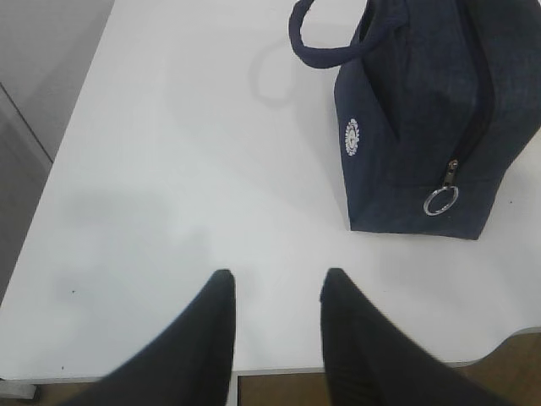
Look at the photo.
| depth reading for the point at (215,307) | 9 cm. |
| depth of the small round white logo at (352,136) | 39 cm. |
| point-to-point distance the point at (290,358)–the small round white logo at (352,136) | 20 cm. |
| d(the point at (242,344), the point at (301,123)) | 25 cm. |
